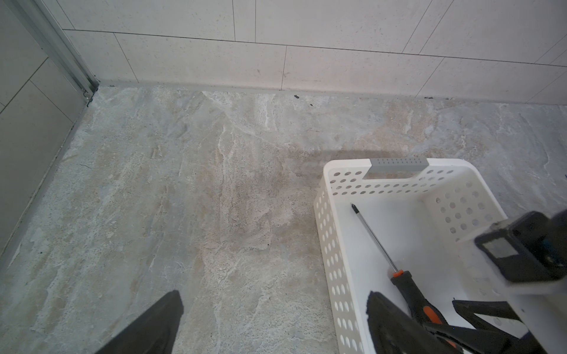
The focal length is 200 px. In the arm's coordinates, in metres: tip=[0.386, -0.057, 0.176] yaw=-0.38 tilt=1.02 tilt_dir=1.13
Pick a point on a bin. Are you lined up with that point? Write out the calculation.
Bin: at (346, 165)
Spot straight below the gripper: (266, 300)
Gap right in the image ≈ 0.085 m
Gap up in the image ≈ 0.126 m
Image right, in the arm's axes = (cos(yaw), sin(yaw)) = (cos(-0.38), sin(-0.38)) = (0.929, -0.371)
Image up, in the arm's axes = (-sin(yaw), cos(yaw)) = (0.371, 0.929)
Move = gap right · image right + gap up · image up = 0.085 · (0.929, -0.371) + 0.126 · (0.371, 0.929) = (0.126, 0.086) m
Target = tip + move = (0.386, -0.057) + (0.126, 0.086) = (0.512, 0.029) m
Length of the move = √(0.126² + 0.086²) = 0.153 m
Lined up (within 0.02 m)? 0.153 ≥ 0.02, so no
